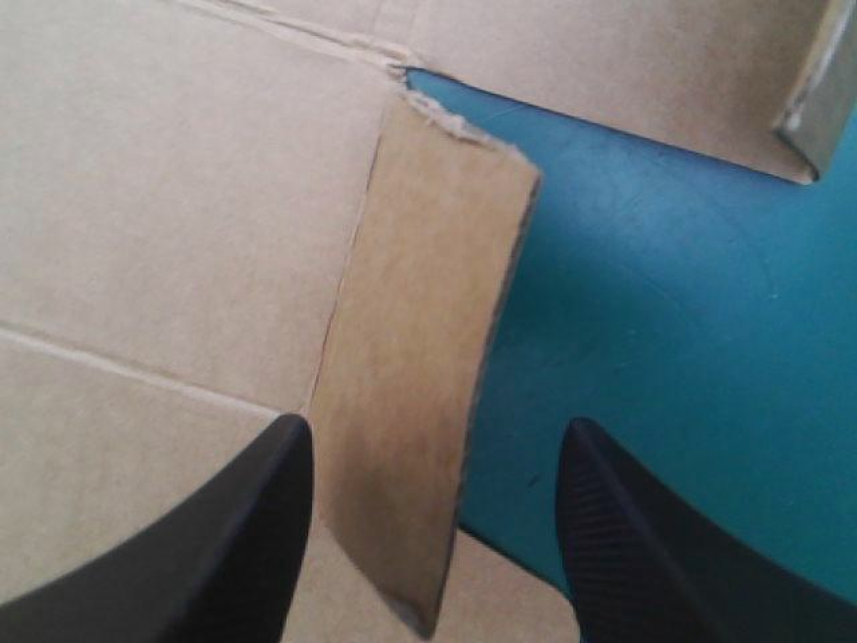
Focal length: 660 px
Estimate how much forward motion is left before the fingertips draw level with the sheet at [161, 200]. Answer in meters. 0.074m
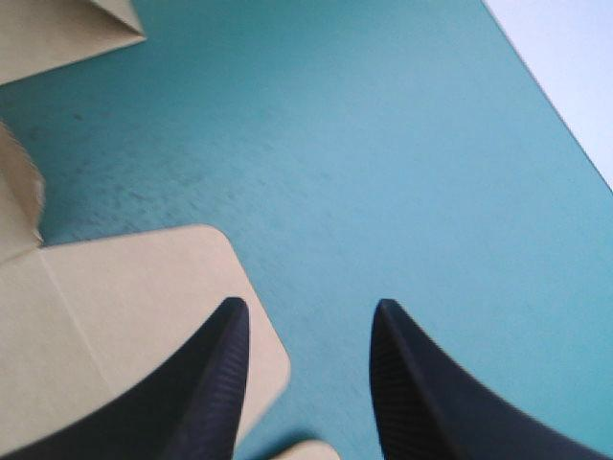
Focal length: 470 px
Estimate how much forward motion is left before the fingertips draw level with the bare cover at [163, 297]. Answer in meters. 0.147m
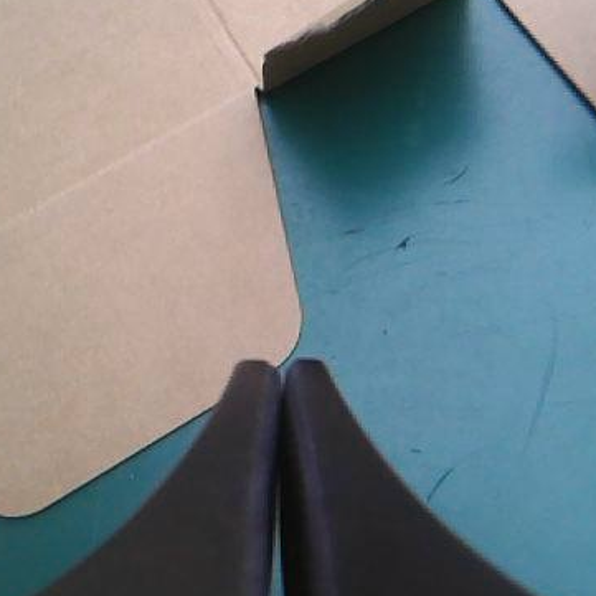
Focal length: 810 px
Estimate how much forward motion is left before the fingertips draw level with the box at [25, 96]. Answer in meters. 0.224m
